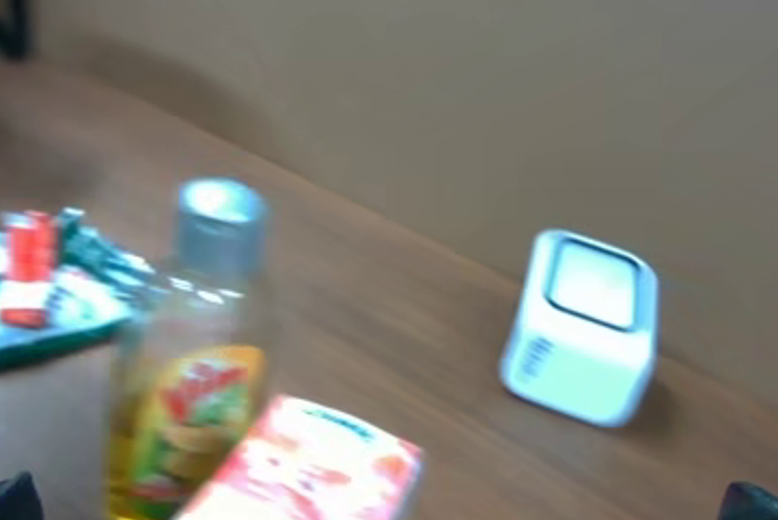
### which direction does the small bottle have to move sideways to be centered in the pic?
right

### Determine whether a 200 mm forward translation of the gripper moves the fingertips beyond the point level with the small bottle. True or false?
true

